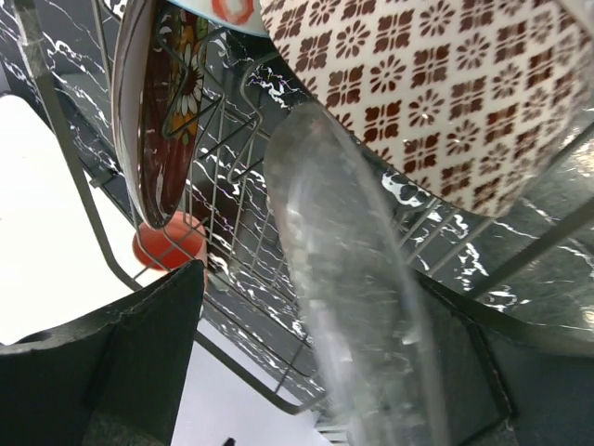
[request] How much approach distance remains between the fingertips and the dish rack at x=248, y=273?
[reply] 7.1 in
[request] Which direction and how far sideways to align the fingertips with the dish rack?
[reply] left: 2.6 in
[request] Where is the beige patterned bowl at x=462, y=90 left-right relative to the gripper fingers, and how far?
[reply] right: 1.5 in
